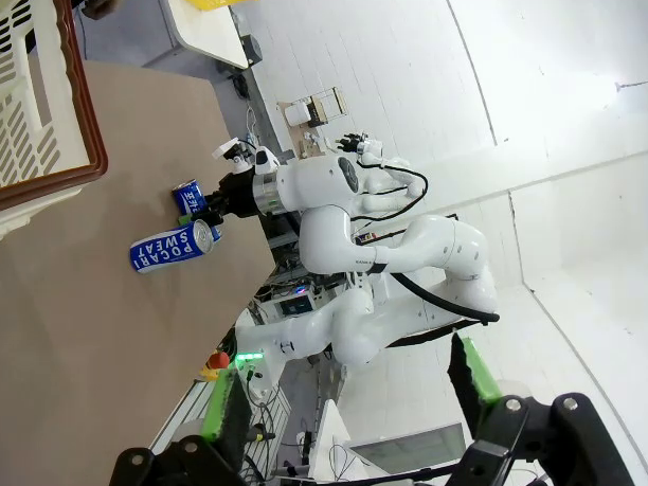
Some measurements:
Figure out the depth difference between the surface at (478, 175) and the closer upright drink at (171, 248) Answer: approximately 356cm
If you stretched a string from the upright drink at (171, 248) straight to the tipped drink at (189, 196), how long would it be? Answer: approximately 21cm
Is the surface at (628, 369) more in the foreground than the tipped drink at (189, 196)? Return a boolean. Answer: false
What's the distance from my viewpoint to the surface at (161, 132)? Answer: approximately 72cm
Checking: how far is the surface at (335, 106) from my camera right now? Answer: approximately 296cm
Compute the depth of the surface at (460, 150) in camera coordinates. Answer: approximately 403cm
